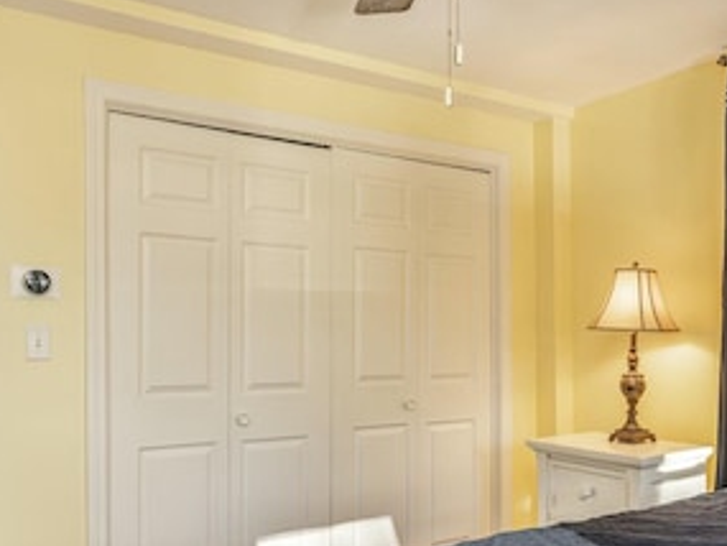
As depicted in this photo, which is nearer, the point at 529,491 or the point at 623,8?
the point at 623,8

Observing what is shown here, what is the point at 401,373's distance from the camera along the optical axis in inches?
136

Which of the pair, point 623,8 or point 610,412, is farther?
point 610,412

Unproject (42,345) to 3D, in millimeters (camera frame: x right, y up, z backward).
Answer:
(-1057, -253, -2705)

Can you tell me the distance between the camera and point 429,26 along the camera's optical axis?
116 inches

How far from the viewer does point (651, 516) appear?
1.90m

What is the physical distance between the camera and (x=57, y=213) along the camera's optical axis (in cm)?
278

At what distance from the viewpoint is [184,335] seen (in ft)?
9.81

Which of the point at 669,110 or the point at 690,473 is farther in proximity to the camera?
the point at 669,110

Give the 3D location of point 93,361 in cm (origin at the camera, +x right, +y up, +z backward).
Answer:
(-92, -31, -279)

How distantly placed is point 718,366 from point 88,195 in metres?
2.42

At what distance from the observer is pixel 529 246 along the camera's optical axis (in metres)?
3.86

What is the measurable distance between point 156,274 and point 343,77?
3.67 ft

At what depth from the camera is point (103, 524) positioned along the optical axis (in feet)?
9.02

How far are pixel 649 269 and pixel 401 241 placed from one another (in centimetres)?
107

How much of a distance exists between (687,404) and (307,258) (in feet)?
5.49

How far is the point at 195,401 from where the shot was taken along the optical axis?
2.99 metres

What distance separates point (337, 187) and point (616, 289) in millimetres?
1218

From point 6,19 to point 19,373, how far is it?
114 centimetres

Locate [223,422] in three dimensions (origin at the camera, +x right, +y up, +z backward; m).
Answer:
(-0.53, -0.58, -3.03)

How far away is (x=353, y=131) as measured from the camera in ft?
11.1
